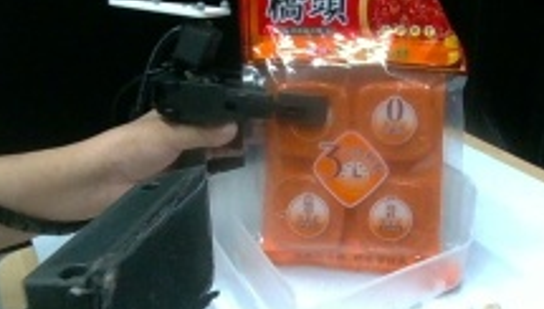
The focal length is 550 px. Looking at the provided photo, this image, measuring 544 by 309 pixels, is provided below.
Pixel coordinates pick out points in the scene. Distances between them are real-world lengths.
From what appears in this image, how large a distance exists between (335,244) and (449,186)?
0.107m

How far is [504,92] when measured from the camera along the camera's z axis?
1.675 metres

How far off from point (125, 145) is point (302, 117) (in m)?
0.137

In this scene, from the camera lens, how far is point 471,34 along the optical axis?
1528 mm

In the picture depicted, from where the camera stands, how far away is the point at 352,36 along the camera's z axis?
0.445 metres

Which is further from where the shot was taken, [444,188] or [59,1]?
[59,1]

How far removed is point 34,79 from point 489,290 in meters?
1.074

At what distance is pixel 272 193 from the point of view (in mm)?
466

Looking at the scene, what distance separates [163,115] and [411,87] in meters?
0.192

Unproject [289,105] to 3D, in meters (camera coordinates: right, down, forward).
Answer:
(0.015, -0.038, 0.434)

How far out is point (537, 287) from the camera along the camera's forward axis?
431mm

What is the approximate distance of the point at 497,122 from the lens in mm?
1714

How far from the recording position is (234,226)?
0.482 m

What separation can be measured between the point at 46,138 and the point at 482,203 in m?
1.026

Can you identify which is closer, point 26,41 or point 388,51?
point 388,51

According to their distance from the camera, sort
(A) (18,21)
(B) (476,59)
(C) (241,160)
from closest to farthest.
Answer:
1. (C) (241,160)
2. (A) (18,21)
3. (B) (476,59)

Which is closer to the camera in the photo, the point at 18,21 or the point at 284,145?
the point at 284,145

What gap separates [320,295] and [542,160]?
1.463 meters

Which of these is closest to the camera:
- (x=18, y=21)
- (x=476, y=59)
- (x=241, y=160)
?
(x=241, y=160)

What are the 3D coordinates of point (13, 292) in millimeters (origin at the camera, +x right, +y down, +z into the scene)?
(-226, 124, 534)

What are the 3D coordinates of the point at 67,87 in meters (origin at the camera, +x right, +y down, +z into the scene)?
(-0.424, -0.141, 1.266)

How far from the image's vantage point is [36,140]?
4.260 feet

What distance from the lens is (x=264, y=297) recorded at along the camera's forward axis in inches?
17.78
